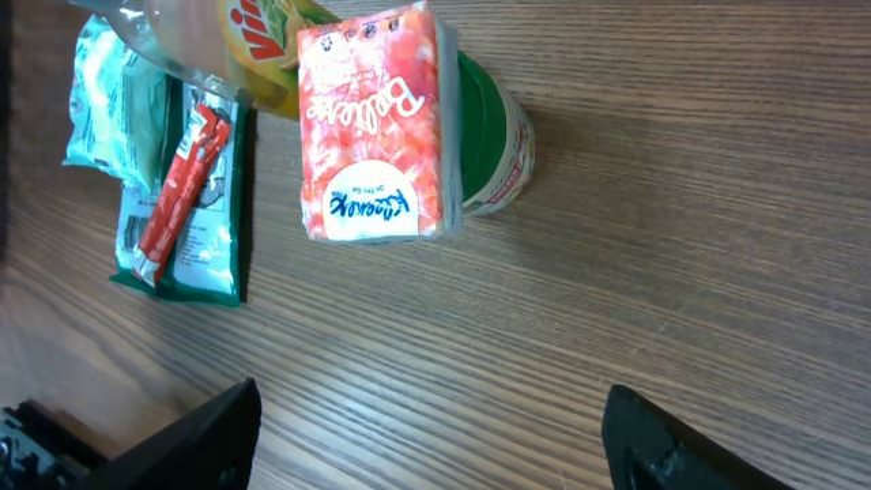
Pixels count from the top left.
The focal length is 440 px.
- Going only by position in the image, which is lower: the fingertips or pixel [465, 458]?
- Pixel [465, 458] is lower in the image.
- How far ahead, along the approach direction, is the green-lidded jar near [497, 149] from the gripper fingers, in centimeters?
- 9.6cm from the fingertips.
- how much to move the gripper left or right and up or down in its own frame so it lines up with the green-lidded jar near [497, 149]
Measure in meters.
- Shift 0.025m to the right and 0.034m up.
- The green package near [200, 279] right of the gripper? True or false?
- false
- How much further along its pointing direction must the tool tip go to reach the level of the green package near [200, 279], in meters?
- That'd be 0.216m.
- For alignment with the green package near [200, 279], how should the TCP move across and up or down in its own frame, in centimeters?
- The gripper should go 17.5cm to the left and 9.0cm down.
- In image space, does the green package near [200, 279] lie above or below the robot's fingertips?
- The green package near [200, 279] appears above the robot's fingertips in the picture.
